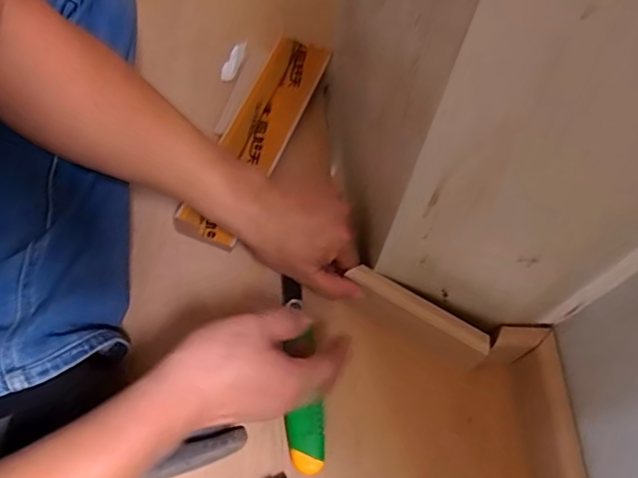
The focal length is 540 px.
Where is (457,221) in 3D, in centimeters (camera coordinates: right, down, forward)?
(9.6, -1.2, 38.9)

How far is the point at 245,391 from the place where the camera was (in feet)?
1.20

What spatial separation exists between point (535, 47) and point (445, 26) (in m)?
0.05

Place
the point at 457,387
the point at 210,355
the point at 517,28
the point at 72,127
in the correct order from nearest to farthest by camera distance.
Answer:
the point at 517,28
the point at 210,355
the point at 72,127
the point at 457,387

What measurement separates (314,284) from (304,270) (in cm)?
1.8

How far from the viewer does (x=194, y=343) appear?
14.55 inches

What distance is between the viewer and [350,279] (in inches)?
20.06

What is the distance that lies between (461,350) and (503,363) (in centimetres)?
4.0

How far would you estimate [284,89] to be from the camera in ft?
2.21

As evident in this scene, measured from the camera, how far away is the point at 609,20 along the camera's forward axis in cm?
23.5

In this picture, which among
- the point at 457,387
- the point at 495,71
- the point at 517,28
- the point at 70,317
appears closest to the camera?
the point at 517,28

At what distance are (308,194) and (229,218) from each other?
0.241 feet

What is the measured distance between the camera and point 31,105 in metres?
0.40

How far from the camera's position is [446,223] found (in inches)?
15.54

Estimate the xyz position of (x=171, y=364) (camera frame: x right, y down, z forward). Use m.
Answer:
(-0.099, 0.084, 0.360)

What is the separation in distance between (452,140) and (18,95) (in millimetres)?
316

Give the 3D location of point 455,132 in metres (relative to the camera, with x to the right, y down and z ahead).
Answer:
(0.081, -0.064, 0.331)

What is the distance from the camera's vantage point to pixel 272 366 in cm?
37.7

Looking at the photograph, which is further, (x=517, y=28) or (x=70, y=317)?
(x=70, y=317)

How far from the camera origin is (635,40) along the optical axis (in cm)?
23.8

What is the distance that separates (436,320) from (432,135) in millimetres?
209

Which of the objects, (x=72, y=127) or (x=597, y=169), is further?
(x=72, y=127)

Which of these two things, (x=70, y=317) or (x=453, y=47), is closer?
(x=453, y=47)
